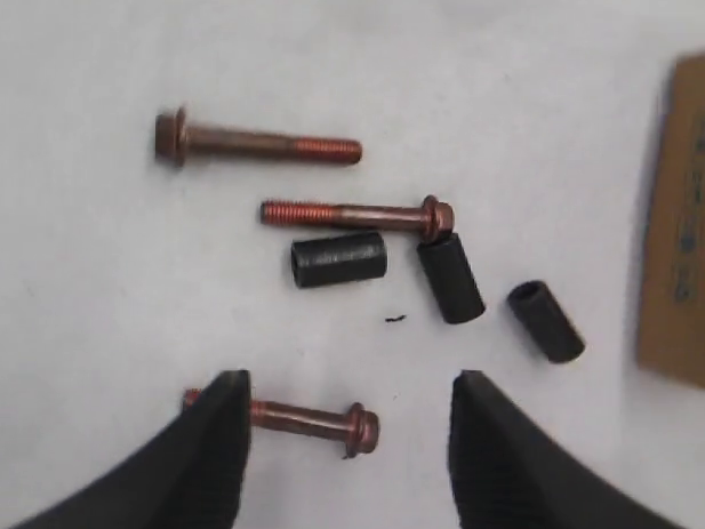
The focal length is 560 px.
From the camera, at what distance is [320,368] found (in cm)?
22.4

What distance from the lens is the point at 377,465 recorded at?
0.233 m

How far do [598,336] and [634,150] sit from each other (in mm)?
83

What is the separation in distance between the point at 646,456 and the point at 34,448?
0.251 meters

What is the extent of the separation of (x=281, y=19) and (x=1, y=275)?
0.439 feet

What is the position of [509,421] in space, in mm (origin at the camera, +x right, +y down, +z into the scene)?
(26, 26, 96)

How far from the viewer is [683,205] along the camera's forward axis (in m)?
0.232

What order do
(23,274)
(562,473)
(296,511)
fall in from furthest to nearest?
1. (296,511)
2. (23,274)
3. (562,473)

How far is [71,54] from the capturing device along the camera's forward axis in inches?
7.50

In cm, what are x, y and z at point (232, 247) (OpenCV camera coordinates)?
(-4.5, -0.7, 21.2)

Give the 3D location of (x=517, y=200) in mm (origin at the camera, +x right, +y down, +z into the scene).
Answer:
(69, -27, 234)

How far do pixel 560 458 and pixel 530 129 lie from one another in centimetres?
17.4

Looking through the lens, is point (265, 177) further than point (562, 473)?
Yes

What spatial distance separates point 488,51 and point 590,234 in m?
0.089

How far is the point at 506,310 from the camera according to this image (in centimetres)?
23.8

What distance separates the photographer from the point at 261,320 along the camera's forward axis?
0.713ft

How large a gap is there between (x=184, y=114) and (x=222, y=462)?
5.46 inches

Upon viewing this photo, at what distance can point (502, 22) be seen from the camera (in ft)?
0.732

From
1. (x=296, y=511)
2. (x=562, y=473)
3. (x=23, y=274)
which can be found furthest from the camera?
(x=296, y=511)

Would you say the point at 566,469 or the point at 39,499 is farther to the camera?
the point at 39,499

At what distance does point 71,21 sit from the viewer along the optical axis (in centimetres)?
18.9

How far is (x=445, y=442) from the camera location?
238 millimetres

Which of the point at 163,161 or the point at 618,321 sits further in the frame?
the point at 618,321
